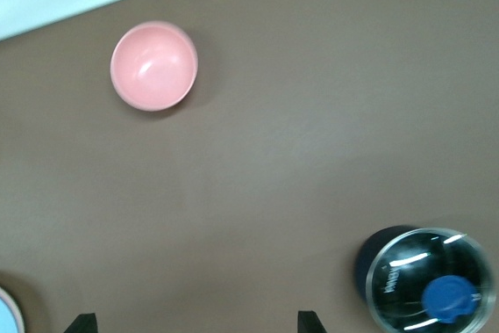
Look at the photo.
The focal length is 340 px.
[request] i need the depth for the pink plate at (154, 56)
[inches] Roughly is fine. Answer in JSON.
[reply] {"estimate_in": 22}
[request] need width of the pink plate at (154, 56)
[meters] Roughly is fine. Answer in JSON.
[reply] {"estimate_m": 0.14}
